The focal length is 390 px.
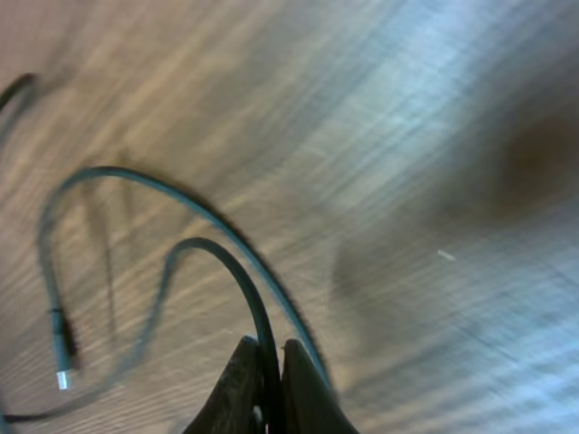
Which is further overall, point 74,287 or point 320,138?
point 74,287

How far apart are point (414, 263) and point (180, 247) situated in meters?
0.10

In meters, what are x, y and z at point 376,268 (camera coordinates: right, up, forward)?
(0.028, -0.016, 0.127)

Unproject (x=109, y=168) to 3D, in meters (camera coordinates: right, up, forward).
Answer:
(-0.080, 0.022, 0.171)

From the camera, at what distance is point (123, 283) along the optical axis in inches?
7.51

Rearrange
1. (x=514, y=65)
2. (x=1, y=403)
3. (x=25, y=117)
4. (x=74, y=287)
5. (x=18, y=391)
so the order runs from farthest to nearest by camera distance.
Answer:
(x=1, y=403) > (x=18, y=391) > (x=74, y=287) > (x=25, y=117) > (x=514, y=65)

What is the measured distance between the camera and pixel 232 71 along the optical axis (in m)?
0.13

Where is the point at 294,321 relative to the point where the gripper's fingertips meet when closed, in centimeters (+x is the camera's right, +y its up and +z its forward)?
(0.4, -0.5, 5.3)

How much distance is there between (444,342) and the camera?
4.86 inches

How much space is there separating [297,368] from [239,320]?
0.09 m

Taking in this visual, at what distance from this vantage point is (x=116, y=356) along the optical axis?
21.2 centimetres

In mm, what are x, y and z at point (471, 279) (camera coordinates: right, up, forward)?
(52, -18, 114)

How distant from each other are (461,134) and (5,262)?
0.27 m

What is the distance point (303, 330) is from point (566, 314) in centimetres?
8.2

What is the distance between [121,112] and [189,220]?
53 millimetres

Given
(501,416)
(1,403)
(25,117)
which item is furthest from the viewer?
(1,403)

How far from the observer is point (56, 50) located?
0.17 meters

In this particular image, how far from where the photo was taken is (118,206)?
0.18 meters

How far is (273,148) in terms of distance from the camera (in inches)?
5.18

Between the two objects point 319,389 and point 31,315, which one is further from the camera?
point 31,315

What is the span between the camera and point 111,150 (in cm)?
16.8

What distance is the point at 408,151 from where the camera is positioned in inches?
4.41

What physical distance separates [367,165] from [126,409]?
0.20 metres

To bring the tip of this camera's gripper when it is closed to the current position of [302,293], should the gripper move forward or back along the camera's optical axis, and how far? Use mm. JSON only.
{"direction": "forward", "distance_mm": 48}

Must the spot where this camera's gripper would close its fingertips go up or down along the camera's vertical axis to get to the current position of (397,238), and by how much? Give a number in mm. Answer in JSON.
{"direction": "up", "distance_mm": 28}

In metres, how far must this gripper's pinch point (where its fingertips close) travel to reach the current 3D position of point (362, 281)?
0.05

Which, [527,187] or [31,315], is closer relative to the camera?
[527,187]
